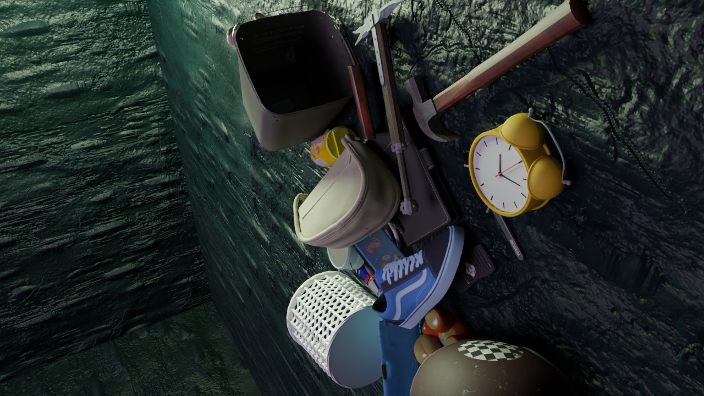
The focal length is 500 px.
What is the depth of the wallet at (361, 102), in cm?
83.7
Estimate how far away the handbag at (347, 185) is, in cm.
92.0
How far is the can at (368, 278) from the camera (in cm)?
107.3
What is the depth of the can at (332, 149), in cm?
100.8
